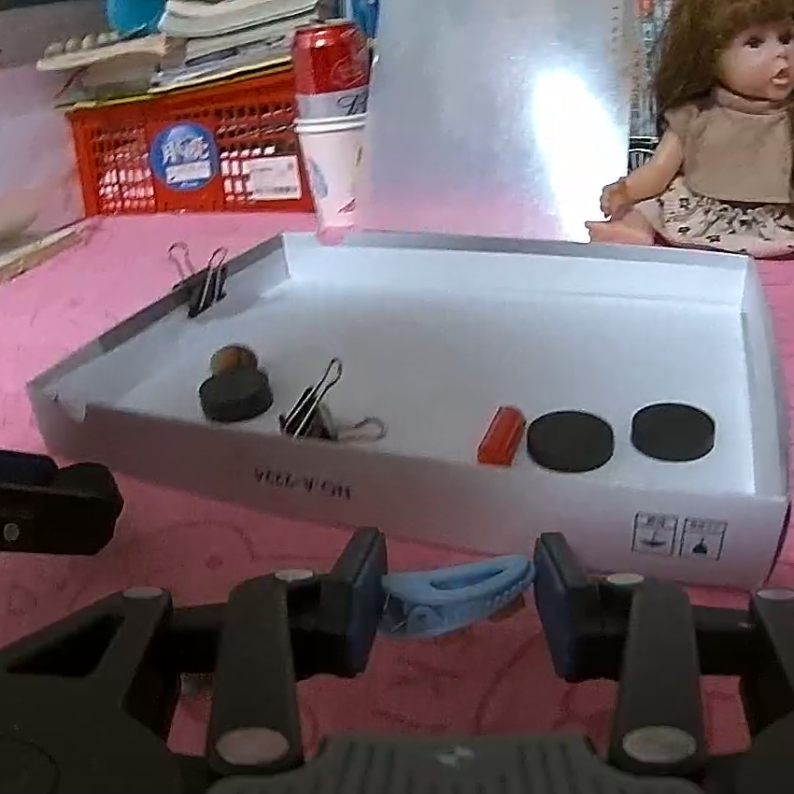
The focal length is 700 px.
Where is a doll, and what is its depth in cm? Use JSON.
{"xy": [758, 164], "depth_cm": 45.5}
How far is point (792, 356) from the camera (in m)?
0.329
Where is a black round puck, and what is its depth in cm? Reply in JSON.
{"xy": [572, 443], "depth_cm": 25.5}
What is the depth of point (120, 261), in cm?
56.3
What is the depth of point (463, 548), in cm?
21.5
